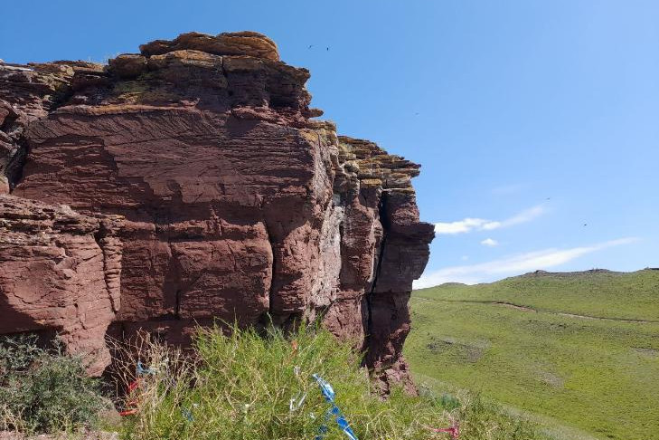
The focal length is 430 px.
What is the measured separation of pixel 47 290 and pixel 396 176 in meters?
17.1

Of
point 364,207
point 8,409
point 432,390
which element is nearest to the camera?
point 8,409

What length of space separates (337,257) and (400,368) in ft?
32.7

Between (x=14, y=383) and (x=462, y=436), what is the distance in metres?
7.06

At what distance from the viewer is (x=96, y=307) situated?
343 inches

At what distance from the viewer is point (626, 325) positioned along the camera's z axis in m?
52.3

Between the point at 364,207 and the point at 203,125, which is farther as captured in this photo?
the point at 364,207

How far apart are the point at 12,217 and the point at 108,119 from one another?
3.33m

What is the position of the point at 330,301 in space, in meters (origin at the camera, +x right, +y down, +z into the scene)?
(0.03, 2.93, 15.50)

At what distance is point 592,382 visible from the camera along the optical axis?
4022cm

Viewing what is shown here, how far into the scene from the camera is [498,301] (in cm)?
6962

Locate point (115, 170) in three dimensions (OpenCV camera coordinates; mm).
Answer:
(-4868, -1119, 9734)

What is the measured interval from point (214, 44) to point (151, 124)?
2785 mm

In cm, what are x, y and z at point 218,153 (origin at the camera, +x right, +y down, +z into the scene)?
(-261, -156, 1007)

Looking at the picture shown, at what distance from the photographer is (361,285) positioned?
61.1 ft

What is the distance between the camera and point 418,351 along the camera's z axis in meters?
50.9

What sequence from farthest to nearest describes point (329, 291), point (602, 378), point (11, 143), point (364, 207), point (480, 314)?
1. point (480, 314)
2. point (602, 378)
3. point (364, 207)
4. point (329, 291)
5. point (11, 143)

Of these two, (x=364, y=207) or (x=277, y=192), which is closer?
(x=277, y=192)

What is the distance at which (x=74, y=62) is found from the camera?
11281 mm

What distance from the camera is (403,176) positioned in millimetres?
22031

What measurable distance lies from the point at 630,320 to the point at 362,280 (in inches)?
2041

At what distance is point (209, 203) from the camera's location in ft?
32.7

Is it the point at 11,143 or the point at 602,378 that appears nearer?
the point at 11,143
